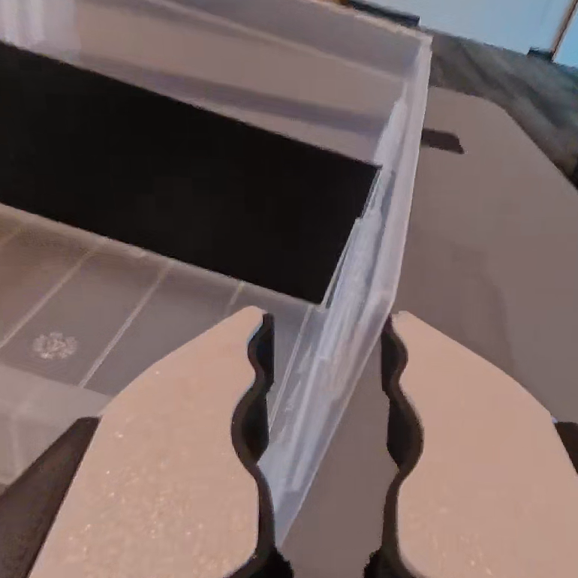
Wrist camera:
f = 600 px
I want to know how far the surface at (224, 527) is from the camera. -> 7.4 centimetres
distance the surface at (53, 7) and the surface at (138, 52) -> 4.7 centimetres
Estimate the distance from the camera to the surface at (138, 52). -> 37.6 centimetres
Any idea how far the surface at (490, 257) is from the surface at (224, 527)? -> 33.6 centimetres
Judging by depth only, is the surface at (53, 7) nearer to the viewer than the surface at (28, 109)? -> no
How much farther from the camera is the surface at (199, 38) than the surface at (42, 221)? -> 6.8 centimetres
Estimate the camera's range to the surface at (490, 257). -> 37.7 centimetres
